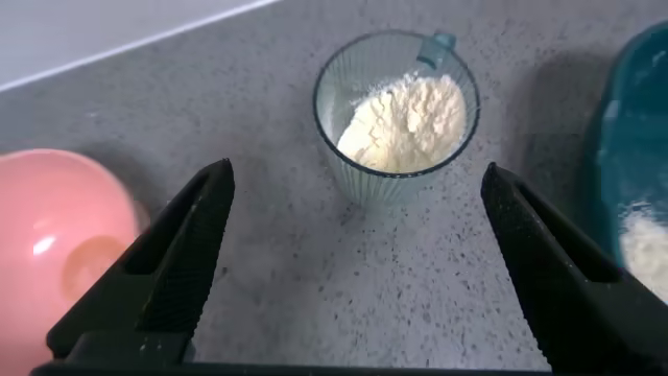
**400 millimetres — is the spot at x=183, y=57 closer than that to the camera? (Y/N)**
Y

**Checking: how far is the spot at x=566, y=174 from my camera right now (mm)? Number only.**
255

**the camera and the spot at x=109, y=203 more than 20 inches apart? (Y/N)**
N

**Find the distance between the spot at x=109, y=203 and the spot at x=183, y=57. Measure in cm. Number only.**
15.6

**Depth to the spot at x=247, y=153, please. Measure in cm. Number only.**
27.8

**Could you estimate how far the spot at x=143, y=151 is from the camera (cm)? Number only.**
28.5

